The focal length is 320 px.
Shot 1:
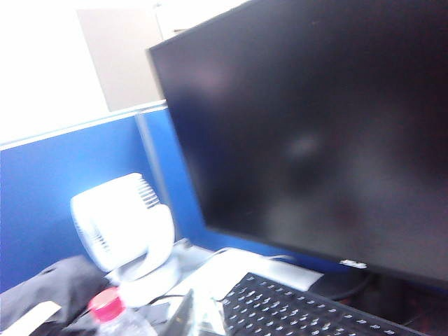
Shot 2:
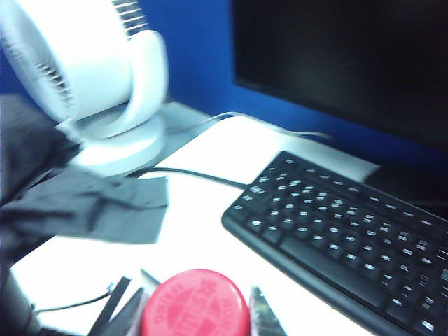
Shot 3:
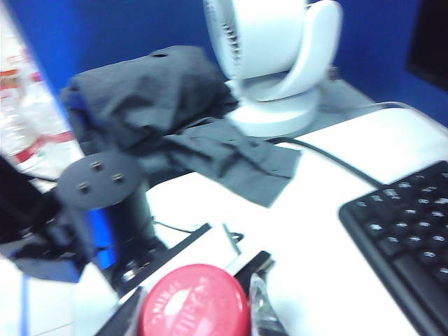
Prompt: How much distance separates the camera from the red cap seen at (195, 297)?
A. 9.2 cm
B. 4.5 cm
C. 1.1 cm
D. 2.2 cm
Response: A.

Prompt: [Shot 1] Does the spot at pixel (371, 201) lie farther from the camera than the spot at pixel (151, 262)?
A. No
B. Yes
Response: A.

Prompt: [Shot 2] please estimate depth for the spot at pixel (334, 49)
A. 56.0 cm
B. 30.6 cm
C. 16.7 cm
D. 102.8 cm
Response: B.

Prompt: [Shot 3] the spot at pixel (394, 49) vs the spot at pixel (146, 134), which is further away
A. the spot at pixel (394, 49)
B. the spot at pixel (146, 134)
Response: A.

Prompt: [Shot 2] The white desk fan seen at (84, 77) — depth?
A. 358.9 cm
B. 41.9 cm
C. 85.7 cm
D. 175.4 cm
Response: B.

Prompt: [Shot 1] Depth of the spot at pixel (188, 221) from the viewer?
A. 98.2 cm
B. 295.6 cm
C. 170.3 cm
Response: A.

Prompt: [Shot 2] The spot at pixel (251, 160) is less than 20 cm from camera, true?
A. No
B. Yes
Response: A.

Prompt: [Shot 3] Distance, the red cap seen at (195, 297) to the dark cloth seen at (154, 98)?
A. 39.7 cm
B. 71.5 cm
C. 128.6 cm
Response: A.

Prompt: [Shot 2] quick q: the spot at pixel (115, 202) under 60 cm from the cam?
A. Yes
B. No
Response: A.

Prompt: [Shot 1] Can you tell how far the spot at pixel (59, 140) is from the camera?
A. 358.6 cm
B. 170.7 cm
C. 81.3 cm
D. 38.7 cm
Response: C.

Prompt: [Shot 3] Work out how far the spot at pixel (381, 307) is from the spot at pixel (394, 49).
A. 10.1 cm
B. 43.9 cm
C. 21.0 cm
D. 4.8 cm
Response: B.

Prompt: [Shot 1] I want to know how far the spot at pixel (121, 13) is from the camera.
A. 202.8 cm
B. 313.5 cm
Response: A.

